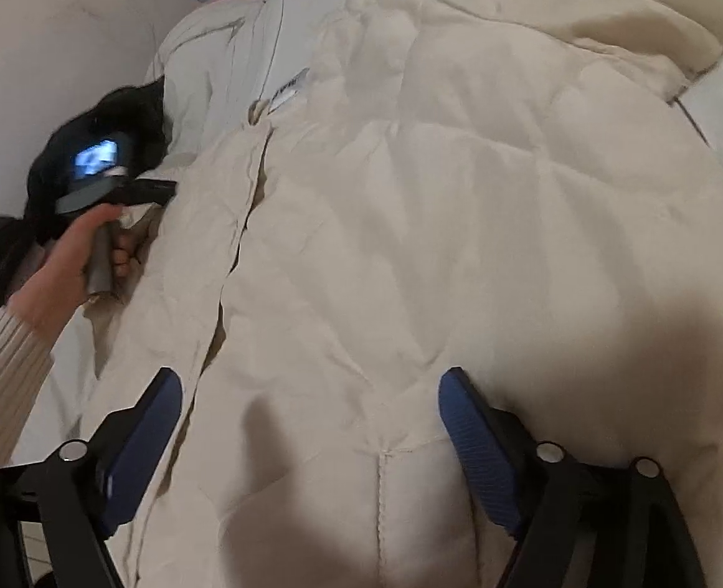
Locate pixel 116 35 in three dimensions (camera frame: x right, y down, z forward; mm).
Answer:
(-799, -876, 872)

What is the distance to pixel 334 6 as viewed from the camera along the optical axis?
0.43 m

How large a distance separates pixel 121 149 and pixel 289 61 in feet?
1.37

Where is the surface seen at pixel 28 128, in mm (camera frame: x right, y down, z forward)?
(-1003, -501, 755)

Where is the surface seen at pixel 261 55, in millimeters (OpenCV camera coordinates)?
(-152, -391, 524)

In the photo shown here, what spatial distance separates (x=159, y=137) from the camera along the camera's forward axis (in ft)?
2.27

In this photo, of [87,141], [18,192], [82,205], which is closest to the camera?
[82,205]

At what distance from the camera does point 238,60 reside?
58.8 cm

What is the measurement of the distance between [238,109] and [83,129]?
0.35m

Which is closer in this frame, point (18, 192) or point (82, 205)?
point (82, 205)

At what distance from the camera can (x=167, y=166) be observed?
67.1 cm

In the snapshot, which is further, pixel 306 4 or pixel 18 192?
pixel 18 192

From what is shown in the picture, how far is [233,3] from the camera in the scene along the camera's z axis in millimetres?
698

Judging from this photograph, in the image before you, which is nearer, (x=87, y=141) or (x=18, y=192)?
(x=87, y=141)

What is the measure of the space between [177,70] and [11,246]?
1.728ft

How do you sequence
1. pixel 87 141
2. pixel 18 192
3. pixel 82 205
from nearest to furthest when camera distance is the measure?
pixel 82 205 → pixel 87 141 → pixel 18 192

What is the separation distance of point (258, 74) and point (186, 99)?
27.9cm

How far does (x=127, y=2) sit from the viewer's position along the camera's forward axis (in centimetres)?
77.3

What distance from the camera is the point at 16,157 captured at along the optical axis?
0.73m

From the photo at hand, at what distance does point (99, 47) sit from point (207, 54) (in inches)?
27.82

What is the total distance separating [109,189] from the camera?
1.273 ft

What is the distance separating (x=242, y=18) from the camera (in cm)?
68.6

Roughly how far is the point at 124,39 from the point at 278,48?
0.92 meters
